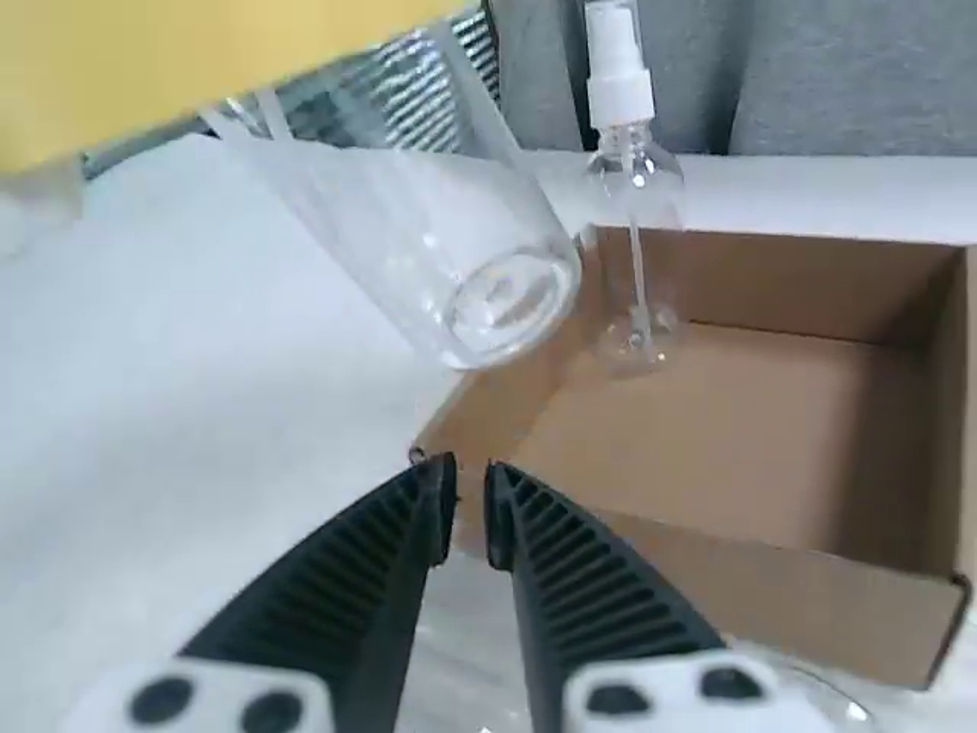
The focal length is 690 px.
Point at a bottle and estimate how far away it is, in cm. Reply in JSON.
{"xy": [635, 174], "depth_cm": 26.2}
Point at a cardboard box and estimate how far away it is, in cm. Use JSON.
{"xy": [788, 472], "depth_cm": 25.7}
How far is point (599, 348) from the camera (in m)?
0.321
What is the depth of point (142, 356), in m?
0.415
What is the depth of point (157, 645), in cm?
25.5
